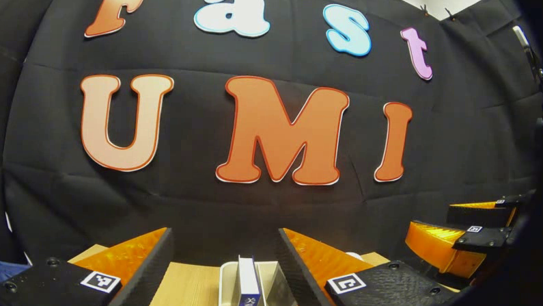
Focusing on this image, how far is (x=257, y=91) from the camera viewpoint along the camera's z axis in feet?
1.883

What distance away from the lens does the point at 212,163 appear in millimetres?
580

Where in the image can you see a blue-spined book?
[244, 304]

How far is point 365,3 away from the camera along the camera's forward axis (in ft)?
2.164

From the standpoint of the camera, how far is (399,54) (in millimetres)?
707

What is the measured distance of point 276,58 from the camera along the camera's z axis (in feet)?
1.953

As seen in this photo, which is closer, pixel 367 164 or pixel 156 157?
pixel 156 157

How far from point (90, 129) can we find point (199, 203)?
0.430m

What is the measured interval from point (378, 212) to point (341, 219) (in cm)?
16.5

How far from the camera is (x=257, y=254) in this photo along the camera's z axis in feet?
2.219

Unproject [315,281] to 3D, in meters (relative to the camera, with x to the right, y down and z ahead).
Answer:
(0.025, 0.067, 0.085)

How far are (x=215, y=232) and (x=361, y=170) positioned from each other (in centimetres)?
51.4

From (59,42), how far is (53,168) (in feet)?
1.738

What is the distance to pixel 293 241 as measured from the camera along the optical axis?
136 millimetres

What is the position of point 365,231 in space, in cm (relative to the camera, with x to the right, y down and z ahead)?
(37.2, 34.3, 73.7)

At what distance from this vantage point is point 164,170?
0.558 meters

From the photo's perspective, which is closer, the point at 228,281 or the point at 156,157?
the point at 228,281

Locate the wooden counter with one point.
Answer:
[187, 304]
